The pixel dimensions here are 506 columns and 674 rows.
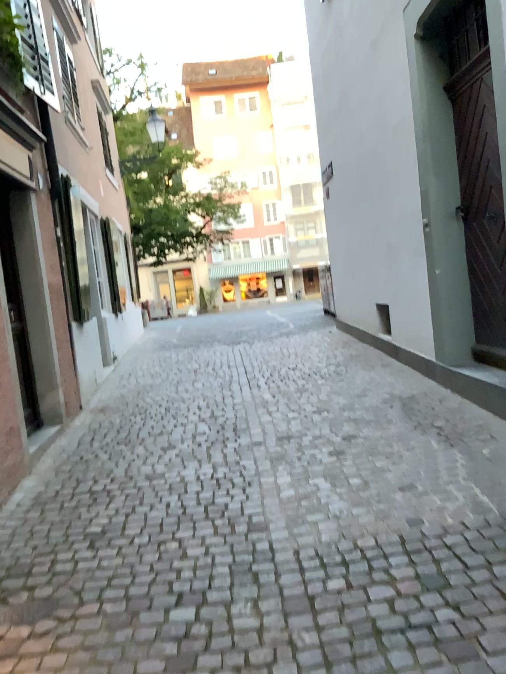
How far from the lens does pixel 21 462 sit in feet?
13.2

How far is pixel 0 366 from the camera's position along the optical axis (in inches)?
151

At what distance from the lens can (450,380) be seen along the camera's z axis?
4939 mm

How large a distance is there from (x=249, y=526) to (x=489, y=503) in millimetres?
1145

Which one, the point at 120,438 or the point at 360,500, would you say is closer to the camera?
the point at 360,500

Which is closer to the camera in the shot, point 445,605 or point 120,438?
point 445,605

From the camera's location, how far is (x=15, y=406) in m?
4.07

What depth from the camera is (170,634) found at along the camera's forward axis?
2237mm

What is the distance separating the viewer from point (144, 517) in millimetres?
3307

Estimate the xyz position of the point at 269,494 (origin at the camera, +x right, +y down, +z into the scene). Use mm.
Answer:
(93, 867, 3463)

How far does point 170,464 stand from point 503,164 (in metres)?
2.77

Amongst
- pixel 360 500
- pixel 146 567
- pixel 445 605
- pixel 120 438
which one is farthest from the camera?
pixel 120 438

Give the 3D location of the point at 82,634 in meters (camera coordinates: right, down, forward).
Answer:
(-0.62, 1.08, 2.28)

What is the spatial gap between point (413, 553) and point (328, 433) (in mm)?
1842

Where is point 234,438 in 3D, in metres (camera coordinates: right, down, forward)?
(-0.14, 0.76, 4.66)

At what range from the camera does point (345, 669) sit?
6.47ft

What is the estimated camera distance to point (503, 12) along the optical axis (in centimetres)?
343

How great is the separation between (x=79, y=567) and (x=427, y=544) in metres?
1.52

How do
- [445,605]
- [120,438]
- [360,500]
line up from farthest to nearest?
[120,438] → [360,500] → [445,605]

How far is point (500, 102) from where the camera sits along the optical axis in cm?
357

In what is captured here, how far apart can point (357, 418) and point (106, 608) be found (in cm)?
260

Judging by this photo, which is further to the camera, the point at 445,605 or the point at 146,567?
the point at 146,567

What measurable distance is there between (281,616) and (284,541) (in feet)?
1.98
